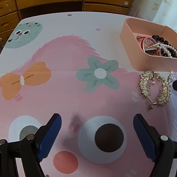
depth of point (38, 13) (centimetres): 60.3
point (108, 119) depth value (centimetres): 15.0
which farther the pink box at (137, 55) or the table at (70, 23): table
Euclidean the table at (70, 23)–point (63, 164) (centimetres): 30.3
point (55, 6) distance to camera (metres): 0.576
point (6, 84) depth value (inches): 6.4
